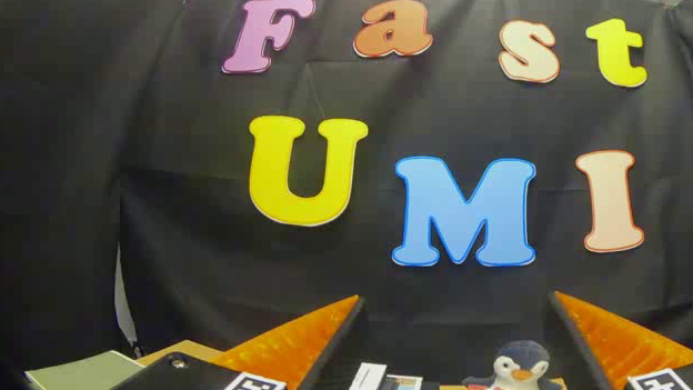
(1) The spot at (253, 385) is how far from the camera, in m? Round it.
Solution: ~0.08 m.
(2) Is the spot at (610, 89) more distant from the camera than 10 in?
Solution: Yes.
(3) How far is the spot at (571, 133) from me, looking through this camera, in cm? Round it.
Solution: ~81 cm.
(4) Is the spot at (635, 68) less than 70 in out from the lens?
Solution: Yes.
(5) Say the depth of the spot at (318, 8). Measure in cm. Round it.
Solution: ~107 cm.
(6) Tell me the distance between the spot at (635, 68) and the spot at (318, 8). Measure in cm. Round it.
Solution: ~106 cm.
